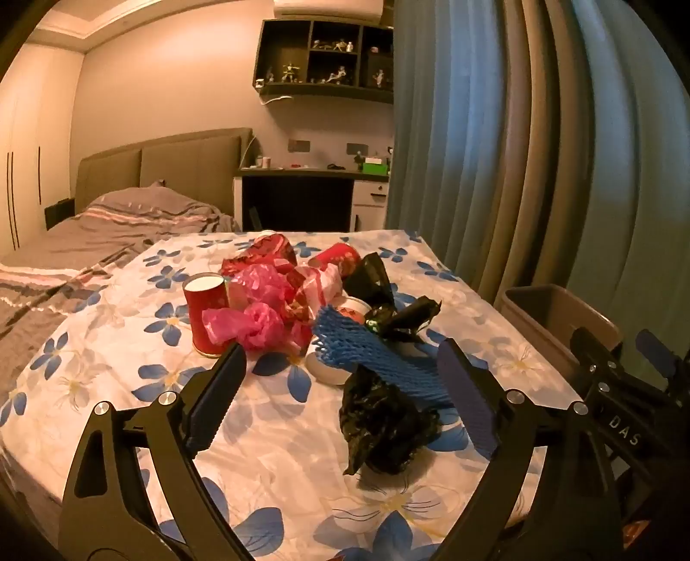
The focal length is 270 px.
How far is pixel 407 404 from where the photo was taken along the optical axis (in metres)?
0.19

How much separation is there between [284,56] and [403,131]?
3.888 feet

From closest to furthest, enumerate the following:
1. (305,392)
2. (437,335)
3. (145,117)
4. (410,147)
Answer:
(305,392) < (437,335) < (410,147) < (145,117)

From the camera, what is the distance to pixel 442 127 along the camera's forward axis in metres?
0.84

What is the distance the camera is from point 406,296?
467 millimetres

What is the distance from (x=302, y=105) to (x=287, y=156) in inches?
17.24

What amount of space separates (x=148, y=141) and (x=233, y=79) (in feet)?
2.84

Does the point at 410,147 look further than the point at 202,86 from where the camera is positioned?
No

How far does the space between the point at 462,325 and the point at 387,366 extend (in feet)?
0.66

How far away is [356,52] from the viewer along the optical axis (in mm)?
1360

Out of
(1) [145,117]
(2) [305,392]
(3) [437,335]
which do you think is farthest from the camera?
(1) [145,117]

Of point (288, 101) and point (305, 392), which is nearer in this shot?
point (305, 392)

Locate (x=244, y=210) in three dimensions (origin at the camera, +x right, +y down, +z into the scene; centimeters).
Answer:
(-60.0, -39.8, 151.2)

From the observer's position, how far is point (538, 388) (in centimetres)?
24.5

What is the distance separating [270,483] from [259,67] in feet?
6.83

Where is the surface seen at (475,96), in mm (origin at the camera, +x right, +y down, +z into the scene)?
(409, -545, 591)

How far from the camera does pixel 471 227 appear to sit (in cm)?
69.4

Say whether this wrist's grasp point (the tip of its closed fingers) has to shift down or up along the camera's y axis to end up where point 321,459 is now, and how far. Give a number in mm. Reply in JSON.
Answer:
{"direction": "down", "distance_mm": 120}

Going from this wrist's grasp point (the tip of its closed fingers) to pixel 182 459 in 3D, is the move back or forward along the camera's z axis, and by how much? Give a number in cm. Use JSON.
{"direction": "back", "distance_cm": 8.6}

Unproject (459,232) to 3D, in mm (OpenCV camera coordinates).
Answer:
(372, -133, 767)

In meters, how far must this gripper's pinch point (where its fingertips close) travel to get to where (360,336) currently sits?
0.14

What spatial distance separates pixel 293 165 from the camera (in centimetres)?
191.0

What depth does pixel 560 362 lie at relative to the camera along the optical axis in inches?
10.40

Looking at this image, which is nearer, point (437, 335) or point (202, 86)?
point (437, 335)

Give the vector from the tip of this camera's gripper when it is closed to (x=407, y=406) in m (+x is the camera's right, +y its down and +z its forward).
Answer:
(0.054, 0.072, 0.060)

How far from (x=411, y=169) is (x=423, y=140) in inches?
6.47

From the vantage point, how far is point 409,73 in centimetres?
108.1
